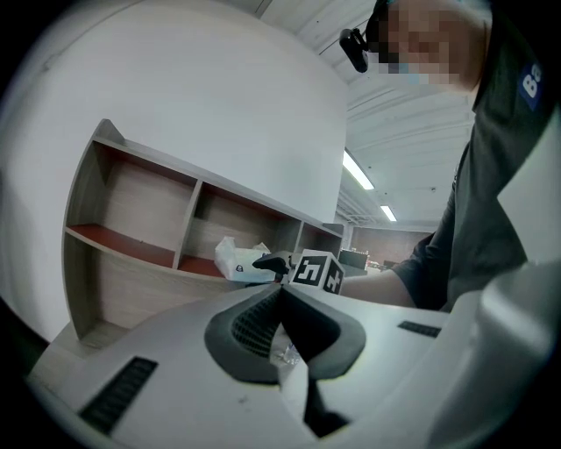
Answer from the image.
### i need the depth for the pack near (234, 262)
29.7 cm

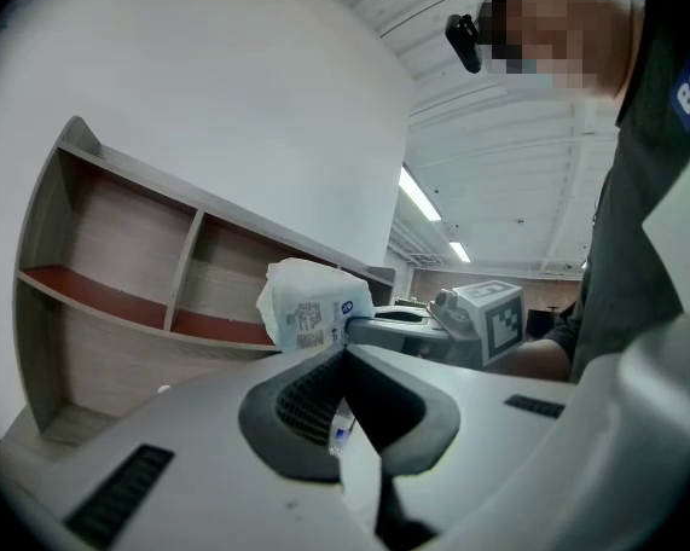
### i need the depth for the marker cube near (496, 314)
15.3 cm

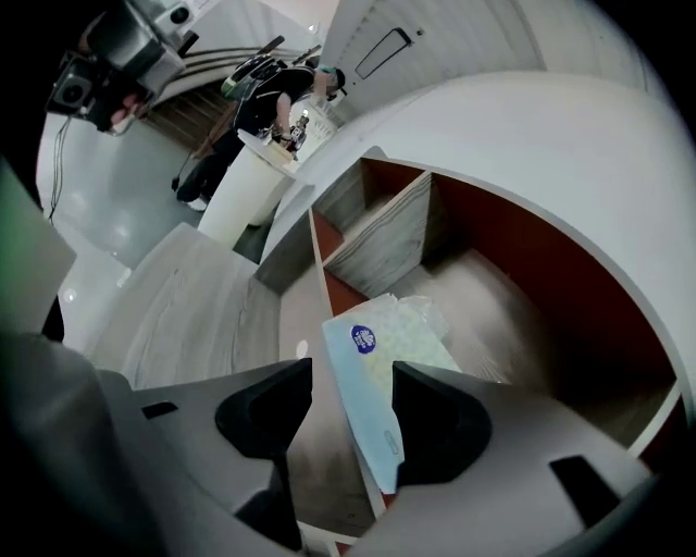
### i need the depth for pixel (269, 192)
82.0 cm

